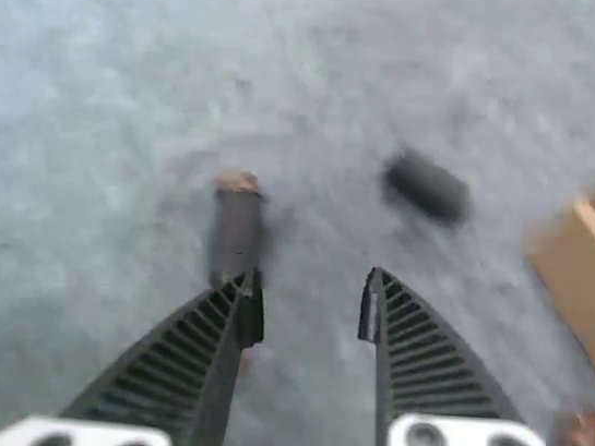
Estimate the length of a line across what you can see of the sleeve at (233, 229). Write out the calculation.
Real size: about 2.0 cm
Edge pixels: (211, 227), (264, 232)
Size in pixels = sqrt((264 - 211)^2 + (232 - 227)^2) = 53 px
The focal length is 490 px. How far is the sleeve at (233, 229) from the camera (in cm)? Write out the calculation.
Distance from the camera = focal length * real size / size in pixels = 490 * 2.0 / 53 = 18.5 cm
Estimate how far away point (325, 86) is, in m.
0.232
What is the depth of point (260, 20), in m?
0.247
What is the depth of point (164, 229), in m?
0.192
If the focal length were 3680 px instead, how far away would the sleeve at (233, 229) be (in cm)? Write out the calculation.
Distance from the camera = focal length * real size / size in pixels = 3680 * 2.0 / 53 = 138.9 cm
